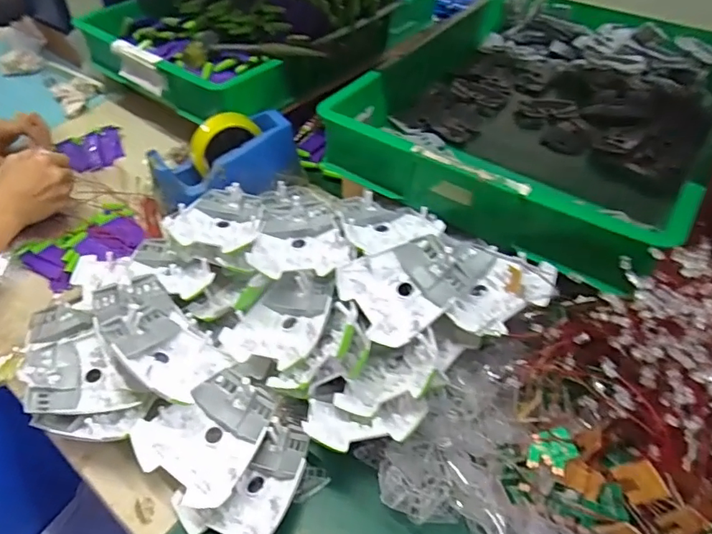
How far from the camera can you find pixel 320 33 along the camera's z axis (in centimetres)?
76.5

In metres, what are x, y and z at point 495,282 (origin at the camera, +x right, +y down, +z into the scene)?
(0.133, 0.015, 0.491)

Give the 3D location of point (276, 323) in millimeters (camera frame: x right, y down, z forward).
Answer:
(-81, 58, 499)

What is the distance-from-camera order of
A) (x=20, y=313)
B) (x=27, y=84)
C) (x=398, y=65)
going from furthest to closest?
(x=27, y=84)
(x=398, y=65)
(x=20, y=313)

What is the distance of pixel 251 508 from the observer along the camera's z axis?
15.83 inches

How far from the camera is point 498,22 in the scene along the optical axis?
826 mm

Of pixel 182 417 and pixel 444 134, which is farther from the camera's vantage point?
pixel 444 134

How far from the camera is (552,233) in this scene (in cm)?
46.9

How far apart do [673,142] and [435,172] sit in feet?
1.096

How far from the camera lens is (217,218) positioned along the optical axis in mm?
578

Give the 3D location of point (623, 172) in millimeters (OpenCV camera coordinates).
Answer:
(314, -111, 611)

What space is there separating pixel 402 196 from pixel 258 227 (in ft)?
0.536

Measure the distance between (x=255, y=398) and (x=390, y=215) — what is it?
0.248 meters

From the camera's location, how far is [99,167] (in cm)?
72.8

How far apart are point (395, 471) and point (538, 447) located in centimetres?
11.5

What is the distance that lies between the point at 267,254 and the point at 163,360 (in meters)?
0.147

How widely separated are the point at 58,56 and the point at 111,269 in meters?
0.703

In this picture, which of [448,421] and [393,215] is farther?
[393,215]

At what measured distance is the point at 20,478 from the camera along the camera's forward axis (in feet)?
2.151

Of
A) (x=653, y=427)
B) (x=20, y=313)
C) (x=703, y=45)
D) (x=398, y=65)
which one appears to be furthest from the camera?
(x=703, y=45)

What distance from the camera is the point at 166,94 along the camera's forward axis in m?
0.697

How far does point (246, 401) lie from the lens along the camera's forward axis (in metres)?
0.453

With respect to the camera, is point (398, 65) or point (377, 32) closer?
point (398, 65)
